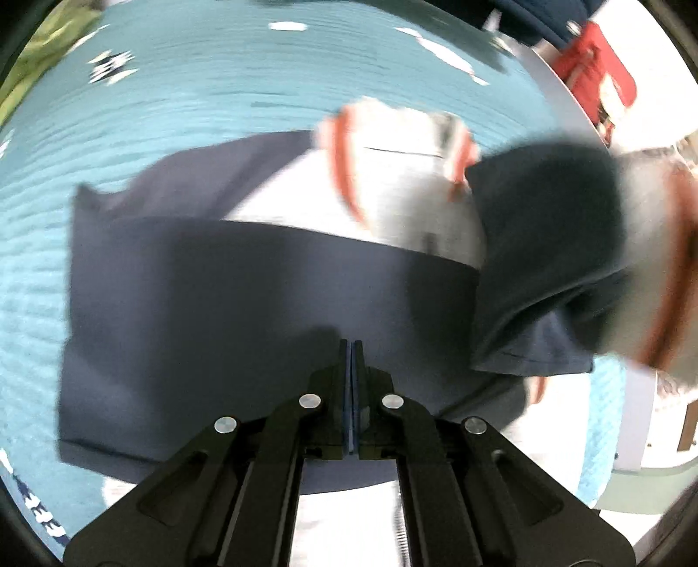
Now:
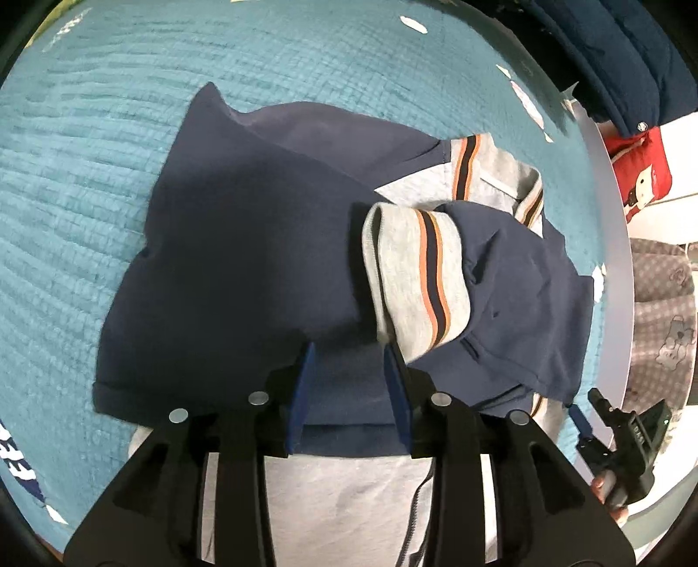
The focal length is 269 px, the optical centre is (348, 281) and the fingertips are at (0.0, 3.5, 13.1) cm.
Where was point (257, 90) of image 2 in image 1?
[128, 165]
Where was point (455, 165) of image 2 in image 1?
[331, 148]
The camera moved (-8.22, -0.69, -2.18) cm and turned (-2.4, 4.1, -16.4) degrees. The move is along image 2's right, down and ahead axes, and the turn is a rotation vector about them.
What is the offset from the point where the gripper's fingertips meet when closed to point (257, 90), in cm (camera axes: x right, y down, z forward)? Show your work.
Match in image 1: (128, 165)
Lens distortion: too large to triangulate
Depth ≈ 14.6 cm
Right of the camera ≈ -6.5 cm
Down from the camera ≈ -13.5 cm
From the fingertips = (right, down, depth) − fingertips = (-6.5, -13.5, 14.6) − (0.0, 3.5, 13.1) = (-6.5, -17.0, 1.5) cm
If I closed now, would that point be between the fingertips? no
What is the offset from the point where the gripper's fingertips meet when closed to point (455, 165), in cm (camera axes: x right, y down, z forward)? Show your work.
Match in image 1: (331, 148)
Lens distortion: too large to triangulate
Depth ≈ 18.9 cm
Right of the camera ≈ 8.6 cm
Down from the camera ≈ -9.3 cm
From the fingertips = (right, down, depth) − fingertips = (8.6, -9.3, 18.9) − (0.0, 3.5, 13.1) = (8.6, -12.8, 5.8) cm
If I closed now, would that point be between the fingertips? no
